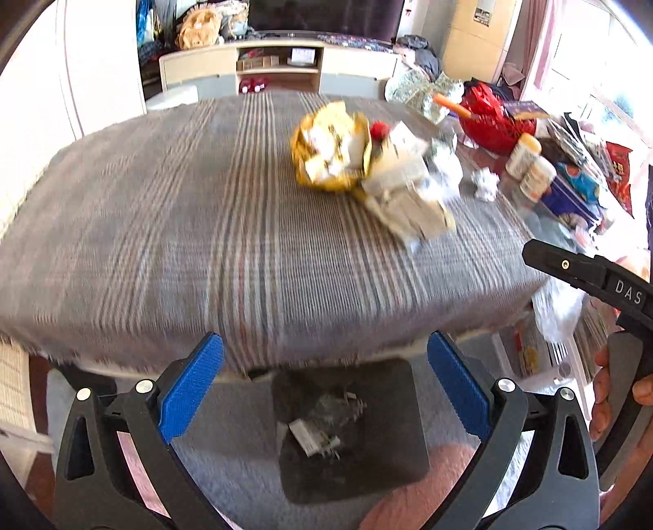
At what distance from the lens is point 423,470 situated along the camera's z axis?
237 mm

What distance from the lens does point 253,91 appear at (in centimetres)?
127.2

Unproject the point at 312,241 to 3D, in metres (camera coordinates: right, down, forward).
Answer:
(-0.014, -0.020, 0.228)

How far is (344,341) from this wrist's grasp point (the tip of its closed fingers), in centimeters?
11.0

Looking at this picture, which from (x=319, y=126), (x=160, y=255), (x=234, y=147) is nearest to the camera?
(x=160, y=255)

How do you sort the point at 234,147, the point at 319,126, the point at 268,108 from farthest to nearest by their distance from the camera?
the point at 268,108
the point at 234,147
the point at 319,126

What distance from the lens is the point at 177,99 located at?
2.992 ft

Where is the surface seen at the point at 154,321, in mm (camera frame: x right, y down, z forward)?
(-139, 47, 163)

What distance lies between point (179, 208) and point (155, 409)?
23.3cm

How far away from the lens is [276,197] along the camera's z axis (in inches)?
10.13

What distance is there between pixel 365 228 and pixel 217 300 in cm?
15.3

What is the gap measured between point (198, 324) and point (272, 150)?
0.251 m

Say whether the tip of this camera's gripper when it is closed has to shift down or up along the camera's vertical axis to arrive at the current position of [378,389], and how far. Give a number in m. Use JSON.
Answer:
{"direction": "down", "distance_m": 0.137}

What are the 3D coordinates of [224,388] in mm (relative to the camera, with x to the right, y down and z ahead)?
(-222, 269, 462)

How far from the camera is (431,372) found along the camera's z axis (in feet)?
1.776

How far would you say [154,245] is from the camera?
203 millimetres

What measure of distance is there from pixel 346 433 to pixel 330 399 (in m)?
0.075

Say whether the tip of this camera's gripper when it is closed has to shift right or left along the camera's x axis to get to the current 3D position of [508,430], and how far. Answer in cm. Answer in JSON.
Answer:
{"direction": "right", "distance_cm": 4.8}

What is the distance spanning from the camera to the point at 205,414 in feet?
1.386

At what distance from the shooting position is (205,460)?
36.2 centimetres

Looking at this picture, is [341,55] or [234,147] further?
[341,55]

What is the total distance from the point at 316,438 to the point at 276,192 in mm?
413

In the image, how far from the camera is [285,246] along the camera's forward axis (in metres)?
0.222

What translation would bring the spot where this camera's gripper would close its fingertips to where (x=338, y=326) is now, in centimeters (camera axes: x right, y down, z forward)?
(0.9, 1.6, 6.8)

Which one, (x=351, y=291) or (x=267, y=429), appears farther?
(x=267, y=429)

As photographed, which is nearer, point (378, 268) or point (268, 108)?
point (378, 268)

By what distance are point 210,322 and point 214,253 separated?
0.211ft
